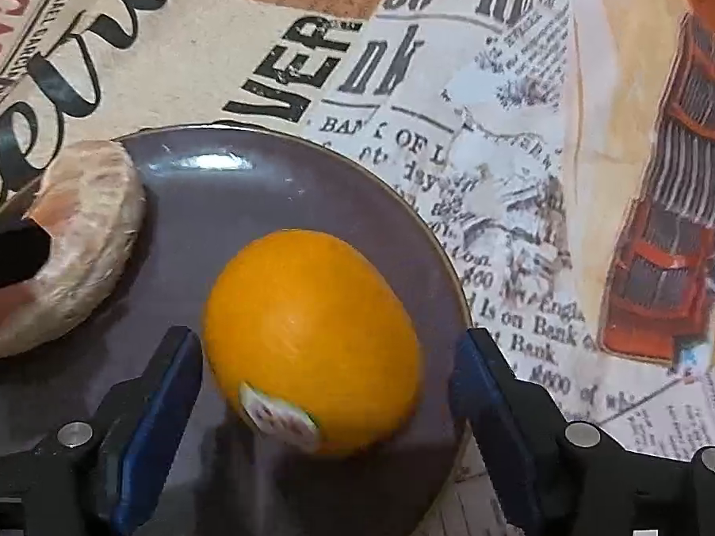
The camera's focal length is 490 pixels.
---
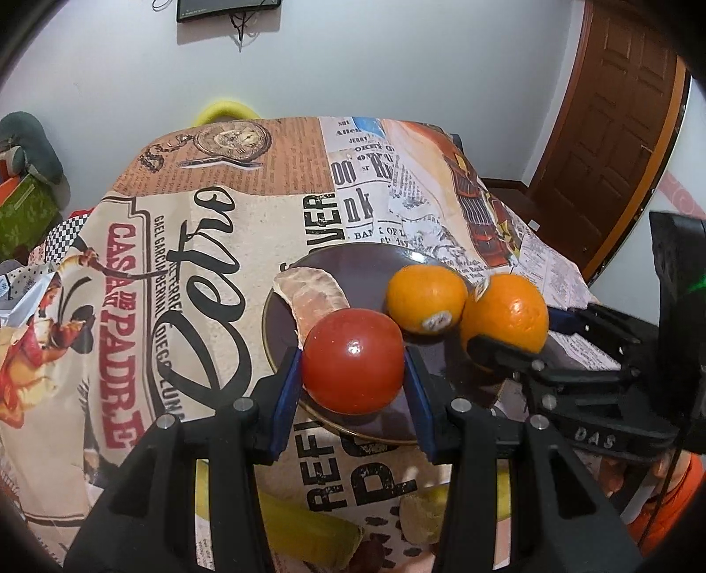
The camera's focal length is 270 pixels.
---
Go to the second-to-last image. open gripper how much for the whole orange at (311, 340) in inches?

2.0 in

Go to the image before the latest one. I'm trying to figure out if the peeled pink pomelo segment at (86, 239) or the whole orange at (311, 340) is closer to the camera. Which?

the whole orange

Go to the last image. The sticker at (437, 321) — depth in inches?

7.1 in

